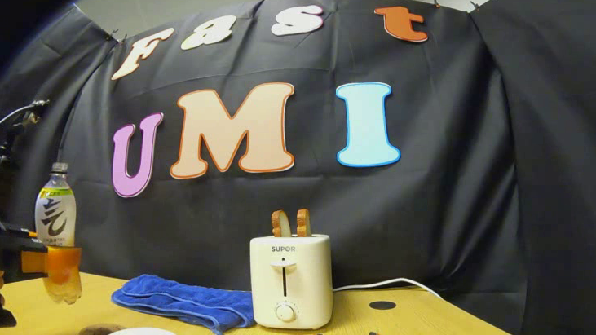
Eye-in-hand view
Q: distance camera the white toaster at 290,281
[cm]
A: It's about 37.5cm away.
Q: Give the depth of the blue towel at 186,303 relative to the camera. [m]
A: Somewhere near 0.411m.
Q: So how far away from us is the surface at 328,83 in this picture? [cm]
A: It's roughly 82.6cm from the lens.
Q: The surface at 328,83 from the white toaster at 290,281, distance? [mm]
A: About 695mm.
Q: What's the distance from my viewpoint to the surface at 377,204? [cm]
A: Looks like 64.5cm.
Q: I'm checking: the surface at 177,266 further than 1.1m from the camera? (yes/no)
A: no
